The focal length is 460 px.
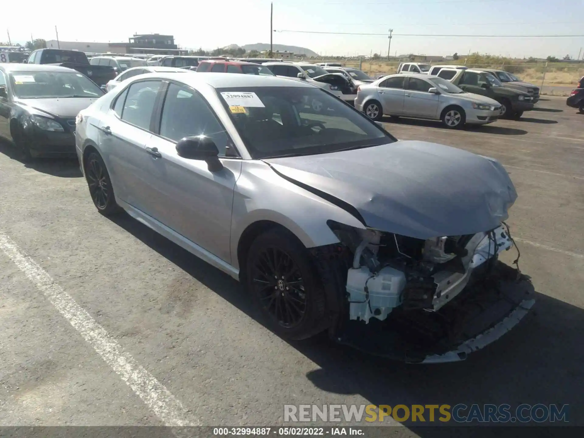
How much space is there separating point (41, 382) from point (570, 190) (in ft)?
24.9

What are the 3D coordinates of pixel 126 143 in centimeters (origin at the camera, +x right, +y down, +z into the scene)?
(-163, -75, 451)

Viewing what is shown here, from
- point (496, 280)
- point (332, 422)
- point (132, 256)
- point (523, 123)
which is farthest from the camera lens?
point (523, 123)

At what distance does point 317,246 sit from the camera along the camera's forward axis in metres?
2.80

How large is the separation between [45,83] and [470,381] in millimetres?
9020

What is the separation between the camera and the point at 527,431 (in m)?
2.57

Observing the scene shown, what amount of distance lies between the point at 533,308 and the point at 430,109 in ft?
39.2

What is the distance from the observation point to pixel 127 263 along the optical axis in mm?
4414

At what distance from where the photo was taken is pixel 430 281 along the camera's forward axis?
271 centimetres

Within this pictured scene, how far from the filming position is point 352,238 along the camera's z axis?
2.86 metres

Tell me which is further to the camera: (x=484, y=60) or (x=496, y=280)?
(x=484, y=60)

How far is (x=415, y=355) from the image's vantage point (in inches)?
106

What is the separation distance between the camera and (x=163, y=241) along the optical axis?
4.95m

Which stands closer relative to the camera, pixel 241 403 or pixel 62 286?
pixel 241 403

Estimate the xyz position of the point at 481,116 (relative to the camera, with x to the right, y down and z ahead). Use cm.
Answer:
(573, -310, 1384)

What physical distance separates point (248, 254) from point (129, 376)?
1115 millimetres

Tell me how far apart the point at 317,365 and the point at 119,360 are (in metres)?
1.32

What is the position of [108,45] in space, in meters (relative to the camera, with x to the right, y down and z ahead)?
(-30.32, -28.56, 75.44)

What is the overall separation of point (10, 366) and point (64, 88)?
7.29 meters

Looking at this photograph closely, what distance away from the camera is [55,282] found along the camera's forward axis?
403cm

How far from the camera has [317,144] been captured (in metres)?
3.76

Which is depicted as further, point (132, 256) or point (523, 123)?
point (523, 123)

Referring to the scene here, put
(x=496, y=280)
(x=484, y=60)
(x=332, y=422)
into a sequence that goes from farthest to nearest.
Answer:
(x=484, y=60) > (x=496, y=280) > (x=332, y=422)
